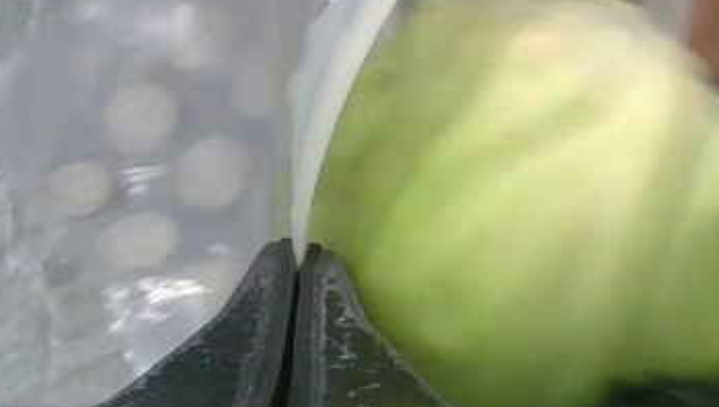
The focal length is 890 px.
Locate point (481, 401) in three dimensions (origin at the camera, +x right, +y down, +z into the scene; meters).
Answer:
(0.019, 0.031, 0.142)

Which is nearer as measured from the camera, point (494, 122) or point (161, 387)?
point (161, 387)

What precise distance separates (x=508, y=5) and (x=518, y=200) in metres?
0.037

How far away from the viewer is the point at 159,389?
87mm

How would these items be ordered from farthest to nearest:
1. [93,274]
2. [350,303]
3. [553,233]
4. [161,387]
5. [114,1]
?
[114,1]
[93,274]
[553,233]
[350,303]
[161,387]

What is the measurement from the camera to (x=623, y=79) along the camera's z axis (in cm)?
14.1

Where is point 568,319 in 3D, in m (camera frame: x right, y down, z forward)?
(0.032, 0.018, 0.137)

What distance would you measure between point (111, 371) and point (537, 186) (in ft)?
0.871

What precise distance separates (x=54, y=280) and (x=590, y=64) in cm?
28.3

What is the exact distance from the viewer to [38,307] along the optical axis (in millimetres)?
364

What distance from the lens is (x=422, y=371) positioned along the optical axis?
0.141 meters

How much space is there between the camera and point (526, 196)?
136 millimetres

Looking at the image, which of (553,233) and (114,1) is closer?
(553,233)

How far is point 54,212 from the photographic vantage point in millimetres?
375

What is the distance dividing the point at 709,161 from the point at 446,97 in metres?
0.044

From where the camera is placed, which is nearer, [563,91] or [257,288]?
[257,288]

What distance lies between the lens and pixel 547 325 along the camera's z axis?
13.6 cm

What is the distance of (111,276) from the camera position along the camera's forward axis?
1.212 ft

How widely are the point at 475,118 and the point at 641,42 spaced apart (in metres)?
0.032

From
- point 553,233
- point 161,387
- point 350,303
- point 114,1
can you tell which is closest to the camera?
point 161,387

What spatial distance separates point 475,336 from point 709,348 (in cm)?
4.1

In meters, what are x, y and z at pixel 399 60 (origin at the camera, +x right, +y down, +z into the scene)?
(0.007, -0.025, 0.156)

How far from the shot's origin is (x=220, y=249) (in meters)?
0.376
